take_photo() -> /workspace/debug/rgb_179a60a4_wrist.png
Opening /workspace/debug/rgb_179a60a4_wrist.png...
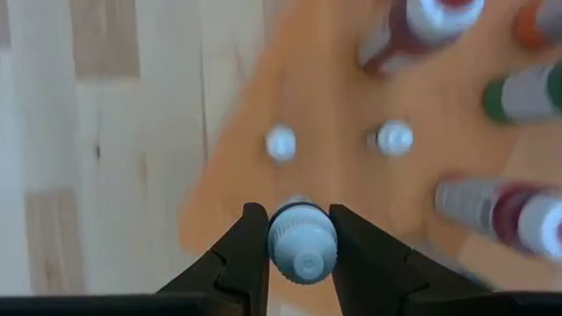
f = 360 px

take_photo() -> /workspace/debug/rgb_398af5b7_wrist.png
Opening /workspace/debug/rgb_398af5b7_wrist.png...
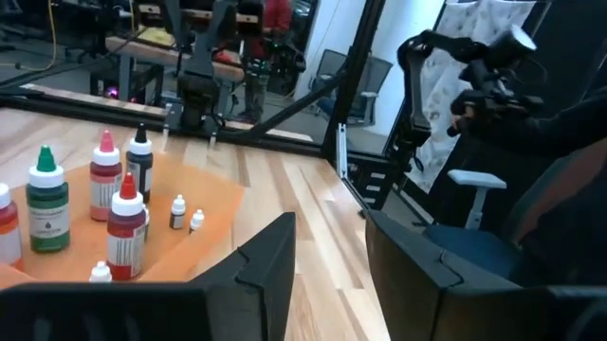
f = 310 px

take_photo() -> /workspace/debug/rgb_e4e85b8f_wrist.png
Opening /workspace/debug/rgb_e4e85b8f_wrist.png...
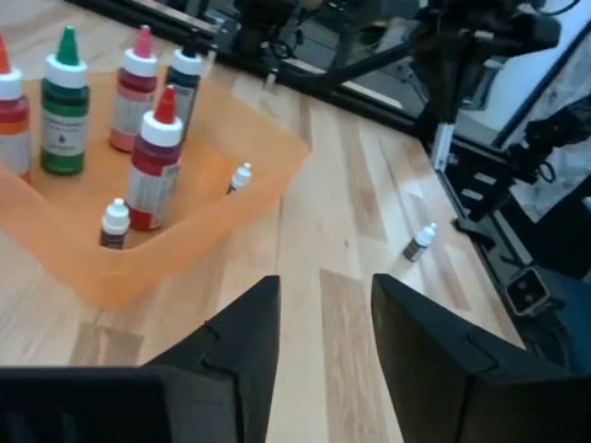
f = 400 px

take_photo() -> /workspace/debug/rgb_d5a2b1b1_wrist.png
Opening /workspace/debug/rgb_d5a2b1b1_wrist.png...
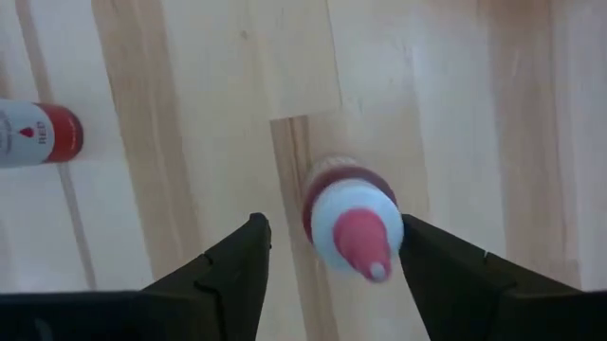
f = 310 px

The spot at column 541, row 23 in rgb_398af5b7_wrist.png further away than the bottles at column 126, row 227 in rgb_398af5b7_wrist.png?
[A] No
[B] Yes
B
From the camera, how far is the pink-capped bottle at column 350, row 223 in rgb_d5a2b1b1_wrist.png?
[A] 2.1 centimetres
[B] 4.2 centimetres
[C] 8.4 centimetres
C
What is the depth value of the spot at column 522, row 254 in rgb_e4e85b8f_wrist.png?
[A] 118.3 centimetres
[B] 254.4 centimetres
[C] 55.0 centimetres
B
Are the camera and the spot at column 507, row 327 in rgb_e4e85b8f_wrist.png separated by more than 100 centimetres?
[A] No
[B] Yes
A
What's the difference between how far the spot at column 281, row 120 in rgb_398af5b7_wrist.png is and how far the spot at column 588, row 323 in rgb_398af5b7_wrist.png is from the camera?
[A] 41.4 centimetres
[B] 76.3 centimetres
B
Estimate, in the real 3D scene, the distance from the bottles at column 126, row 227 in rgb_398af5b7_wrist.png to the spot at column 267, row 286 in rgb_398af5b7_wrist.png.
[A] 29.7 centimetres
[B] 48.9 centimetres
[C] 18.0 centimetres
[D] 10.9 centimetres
A
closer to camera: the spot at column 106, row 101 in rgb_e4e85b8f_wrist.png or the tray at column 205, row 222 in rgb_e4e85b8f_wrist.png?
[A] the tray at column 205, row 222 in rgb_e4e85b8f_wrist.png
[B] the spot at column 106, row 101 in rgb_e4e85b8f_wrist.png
A
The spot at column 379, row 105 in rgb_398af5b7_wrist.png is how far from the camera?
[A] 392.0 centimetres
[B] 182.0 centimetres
A
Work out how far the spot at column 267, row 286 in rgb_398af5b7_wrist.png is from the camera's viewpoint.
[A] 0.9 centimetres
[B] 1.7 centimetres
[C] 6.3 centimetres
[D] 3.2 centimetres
C
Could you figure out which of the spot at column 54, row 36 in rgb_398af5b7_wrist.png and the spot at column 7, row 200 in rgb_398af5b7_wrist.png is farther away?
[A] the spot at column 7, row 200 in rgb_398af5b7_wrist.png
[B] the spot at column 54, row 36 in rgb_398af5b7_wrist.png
B
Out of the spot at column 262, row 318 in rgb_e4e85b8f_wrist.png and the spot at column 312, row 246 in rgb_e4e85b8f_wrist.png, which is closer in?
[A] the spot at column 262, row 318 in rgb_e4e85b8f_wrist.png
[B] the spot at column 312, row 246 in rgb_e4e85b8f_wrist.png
A
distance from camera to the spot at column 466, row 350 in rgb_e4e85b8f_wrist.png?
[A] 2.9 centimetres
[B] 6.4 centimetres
B
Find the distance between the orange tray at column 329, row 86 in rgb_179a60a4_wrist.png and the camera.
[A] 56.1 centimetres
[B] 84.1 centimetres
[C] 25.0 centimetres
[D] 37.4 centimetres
C
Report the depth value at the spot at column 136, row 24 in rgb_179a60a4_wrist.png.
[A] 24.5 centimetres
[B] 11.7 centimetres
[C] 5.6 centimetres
A
